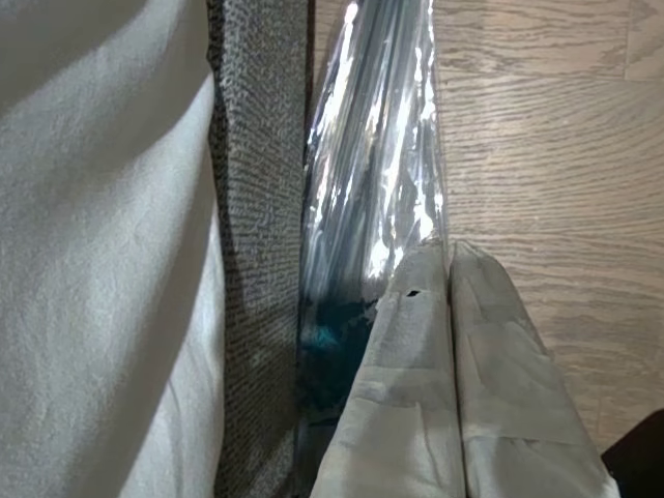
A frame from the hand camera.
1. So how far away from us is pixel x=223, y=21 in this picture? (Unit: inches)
Close to 10.7 in.
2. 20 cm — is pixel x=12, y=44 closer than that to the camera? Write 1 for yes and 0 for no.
1
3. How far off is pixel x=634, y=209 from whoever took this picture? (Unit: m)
0.555 m, roughly.
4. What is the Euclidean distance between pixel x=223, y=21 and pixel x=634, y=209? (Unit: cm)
Looks like 41.5 cm.
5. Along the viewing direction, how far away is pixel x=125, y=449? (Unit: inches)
Approximately 7.3 in.
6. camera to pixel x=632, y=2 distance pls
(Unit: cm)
It's 55.0 cm away.
